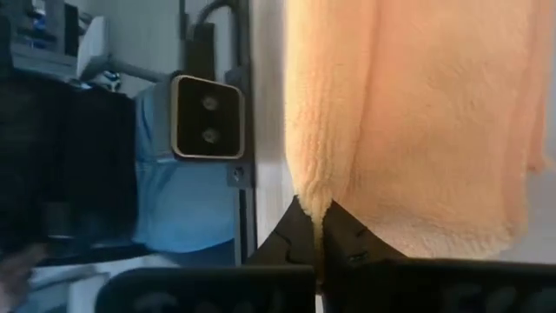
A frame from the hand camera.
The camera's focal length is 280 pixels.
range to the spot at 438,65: 10.7 centimetres.
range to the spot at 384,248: 6.5 centimetres.
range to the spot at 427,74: 10.8 centimetres.
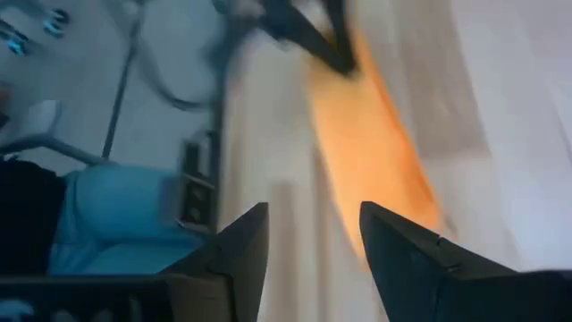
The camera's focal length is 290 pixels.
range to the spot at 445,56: 24.3 centimetres.
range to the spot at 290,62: 31.3 centimetres.
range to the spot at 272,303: 23.7 centimetres.
